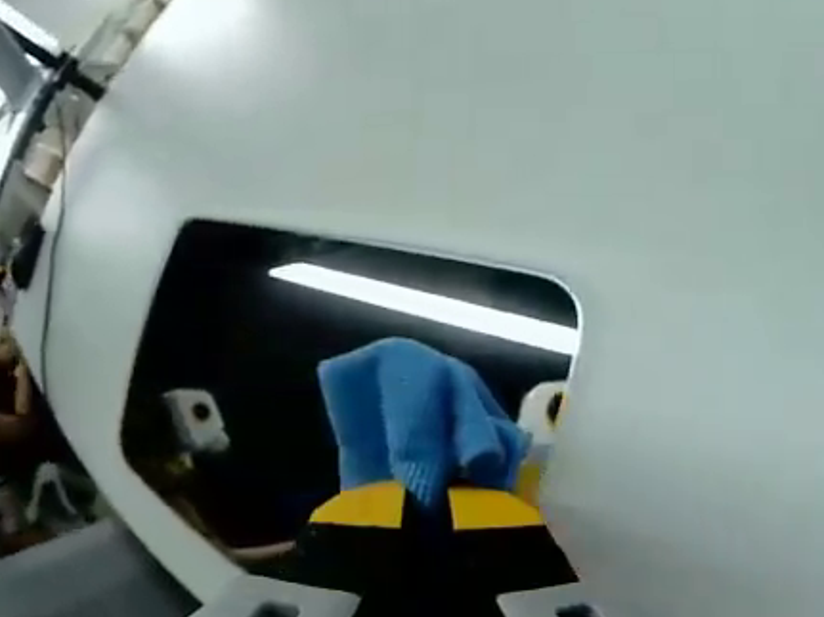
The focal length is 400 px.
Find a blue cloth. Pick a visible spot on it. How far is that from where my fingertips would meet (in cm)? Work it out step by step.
Where the fingertips would meet: at (442, 466), depth ≈ 12.8 cm
Blue cloth: at (417, 421), depth ≈ 10.6 cm
Ahead = object depth − fingertip depth = 10.6 − 12.8 = -2.2 cm
Right of the fingertips ≈ -0.9 cm
Down from the fingertips ≈ -2.3 cm
Total distance = √(ahead² + right² + down²) = √((-2.2)² + (-0.9)² + (-2.3)²) = 3.3 cm
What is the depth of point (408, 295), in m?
0.150
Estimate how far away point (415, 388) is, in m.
0.112
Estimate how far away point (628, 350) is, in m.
0.120
